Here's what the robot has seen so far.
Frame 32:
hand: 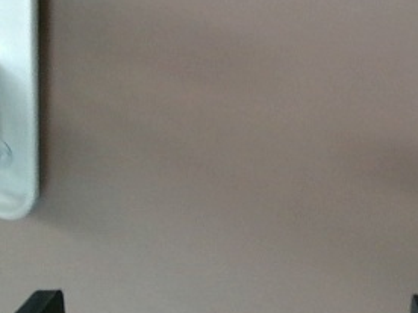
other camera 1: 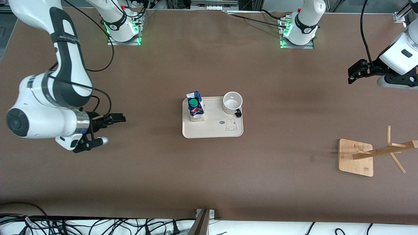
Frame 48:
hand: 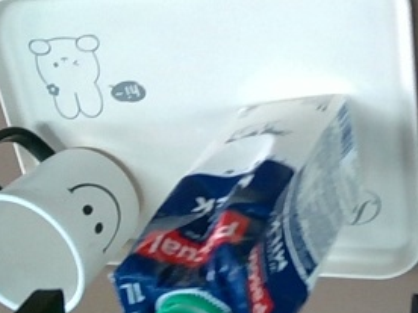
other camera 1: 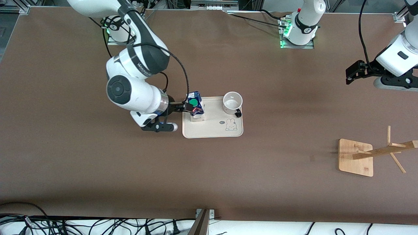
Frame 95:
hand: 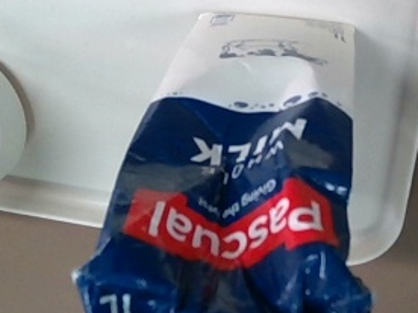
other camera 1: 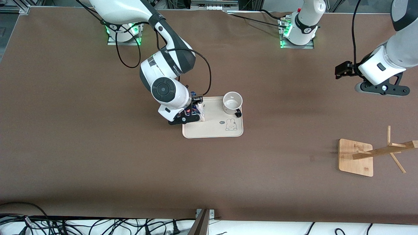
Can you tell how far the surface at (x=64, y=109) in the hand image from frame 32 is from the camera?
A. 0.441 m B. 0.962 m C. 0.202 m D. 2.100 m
A.

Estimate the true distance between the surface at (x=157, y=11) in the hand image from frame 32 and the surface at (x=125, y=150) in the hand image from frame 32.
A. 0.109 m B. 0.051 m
A.

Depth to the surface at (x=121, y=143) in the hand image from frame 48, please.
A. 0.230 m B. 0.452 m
B.

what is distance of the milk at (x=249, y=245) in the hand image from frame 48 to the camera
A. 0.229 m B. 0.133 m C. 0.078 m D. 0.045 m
A.

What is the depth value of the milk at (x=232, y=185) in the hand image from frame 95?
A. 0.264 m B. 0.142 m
B.

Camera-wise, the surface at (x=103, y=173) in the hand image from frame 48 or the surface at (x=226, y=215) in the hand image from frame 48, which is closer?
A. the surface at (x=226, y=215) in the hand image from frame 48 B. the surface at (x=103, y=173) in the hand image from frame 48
A.

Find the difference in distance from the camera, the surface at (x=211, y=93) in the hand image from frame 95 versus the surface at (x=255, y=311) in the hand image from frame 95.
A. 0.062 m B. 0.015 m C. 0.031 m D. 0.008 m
A.

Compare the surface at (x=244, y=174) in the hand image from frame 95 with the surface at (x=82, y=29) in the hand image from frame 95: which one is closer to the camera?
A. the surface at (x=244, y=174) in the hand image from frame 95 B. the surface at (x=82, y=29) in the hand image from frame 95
A.

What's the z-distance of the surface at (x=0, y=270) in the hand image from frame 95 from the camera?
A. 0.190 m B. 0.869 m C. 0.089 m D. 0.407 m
D.

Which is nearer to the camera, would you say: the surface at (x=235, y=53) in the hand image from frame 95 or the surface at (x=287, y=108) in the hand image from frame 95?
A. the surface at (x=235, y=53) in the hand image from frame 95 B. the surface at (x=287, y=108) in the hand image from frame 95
B.

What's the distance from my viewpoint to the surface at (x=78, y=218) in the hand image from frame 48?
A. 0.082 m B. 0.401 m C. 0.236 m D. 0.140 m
B.

